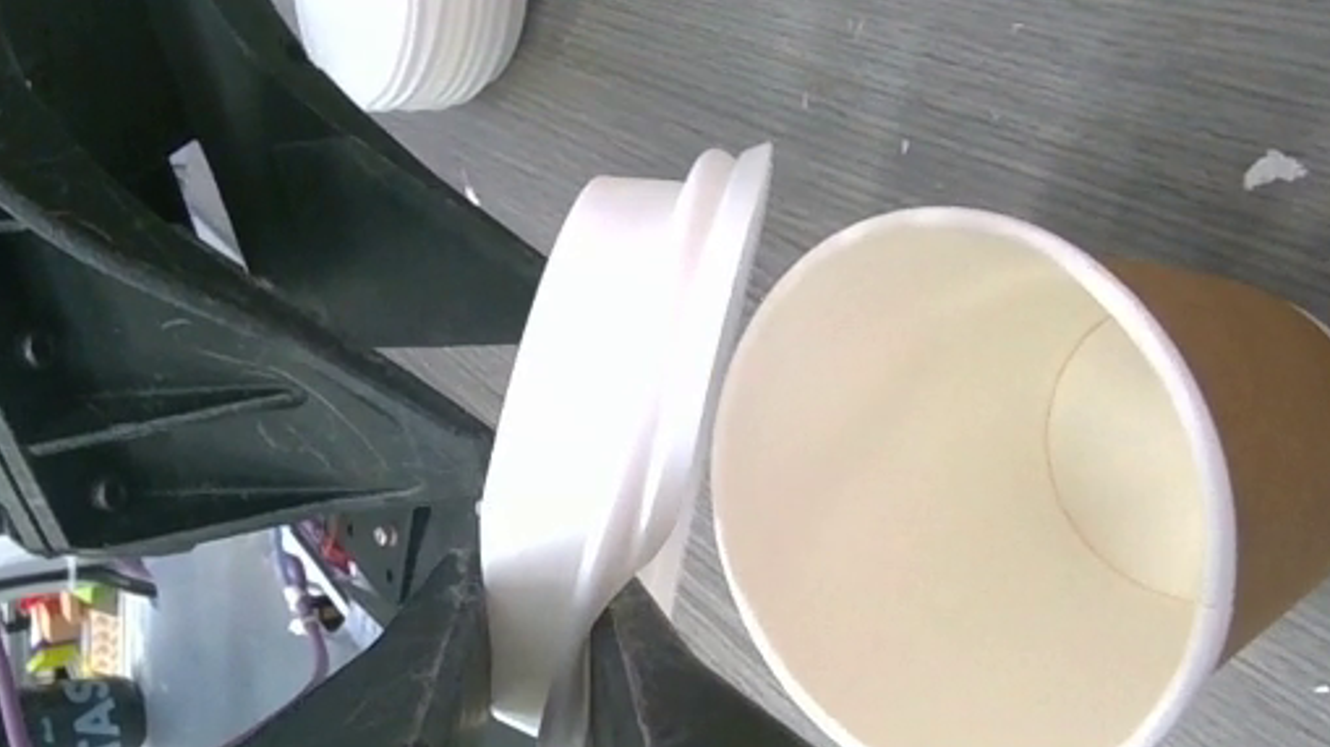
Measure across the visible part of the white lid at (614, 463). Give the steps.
Actual size ≈ 2.3 cm
Edge pixels: (498, 433), (695, 485)
Size in the image = sqrt((695 - 498)^2 + (485 - 433)^2) = 204 px
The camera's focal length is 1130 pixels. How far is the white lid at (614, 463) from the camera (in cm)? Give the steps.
Depth = focal length * actual size / size in the image = 1130 * 2.3 / 204 = 12.7 cm
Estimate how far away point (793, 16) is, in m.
0.292
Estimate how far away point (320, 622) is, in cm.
58.0
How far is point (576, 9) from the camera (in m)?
0.364
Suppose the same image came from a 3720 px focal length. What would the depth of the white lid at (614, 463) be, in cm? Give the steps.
Depth = focal length * actual size / size in the image = 3720 * 2.3 / 204 = 41.9 cm
